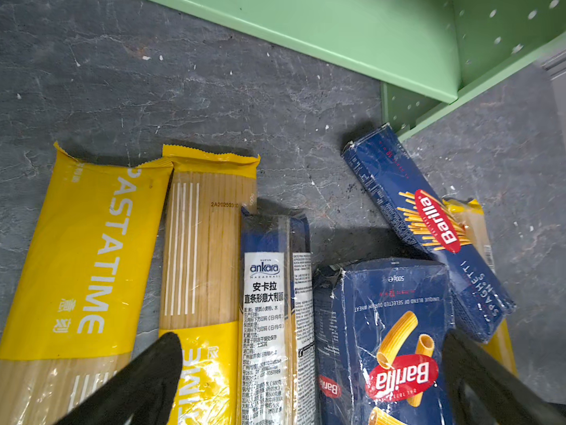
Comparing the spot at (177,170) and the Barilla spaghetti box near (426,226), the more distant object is the Barilla spaghetti box near (426,226).
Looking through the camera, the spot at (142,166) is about 0.252 metres away.
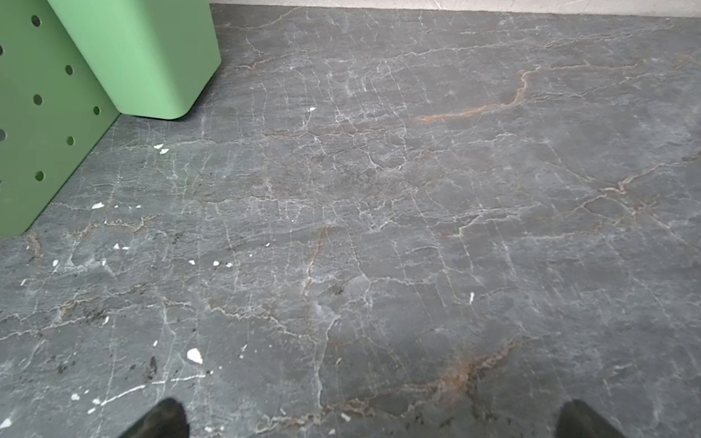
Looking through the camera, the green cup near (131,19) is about 0.220 metres away.
